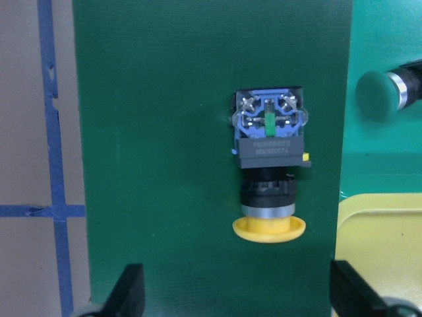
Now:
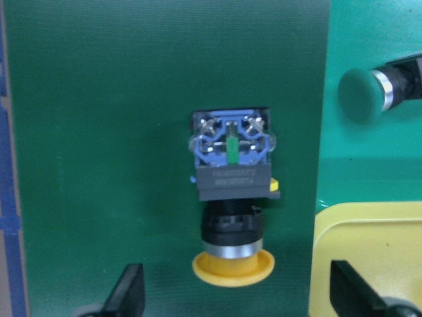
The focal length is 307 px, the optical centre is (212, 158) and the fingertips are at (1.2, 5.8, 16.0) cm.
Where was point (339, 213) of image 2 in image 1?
[358, 203]
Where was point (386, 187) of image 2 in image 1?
[400, 180]
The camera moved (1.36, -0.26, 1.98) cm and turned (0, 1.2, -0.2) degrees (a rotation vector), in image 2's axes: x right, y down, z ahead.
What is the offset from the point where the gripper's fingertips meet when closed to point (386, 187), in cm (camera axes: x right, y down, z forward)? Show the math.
In image 1: (400, 180)
Lens distortion: small
With the camera's turn undone = (400, 180) rotated by (0, -1.2, 0.2) degrees = (391, 180)
Parallax in y = 180 − 187 = -7 px, too small to triangulate
Depth ≈ 23.5 cm
Right of the camera = (x − centre x) × depth / focal length = (386 − 212) × 23.5 / 307 = 13.3 cm
Down from the camera = (y − centre y) × depth / focal length = (187 − 158) × 23.5 / 307 = 2.2 cm
Offset = (right, down, depth) − fingertips = (13.3, 2.2, 23.5) − (1.2, 5.8, 16.0) = (12.1, -3.6, 7.5) cm
Between the fingers? no
